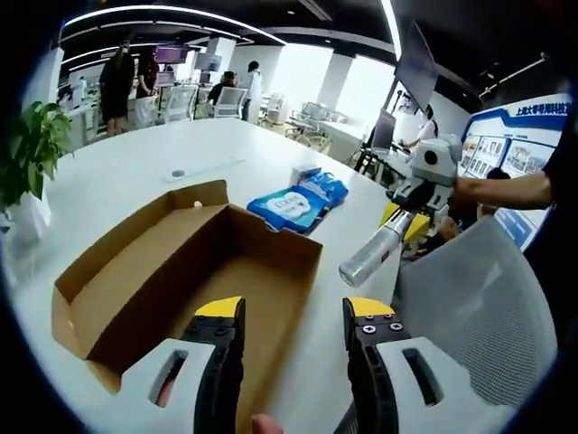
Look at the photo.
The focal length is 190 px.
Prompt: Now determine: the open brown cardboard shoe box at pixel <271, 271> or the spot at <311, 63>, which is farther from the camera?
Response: spot at <311, 63>

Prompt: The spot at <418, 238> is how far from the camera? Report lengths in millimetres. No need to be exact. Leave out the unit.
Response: 209

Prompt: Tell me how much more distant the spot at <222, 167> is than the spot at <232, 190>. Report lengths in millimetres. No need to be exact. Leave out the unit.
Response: 78

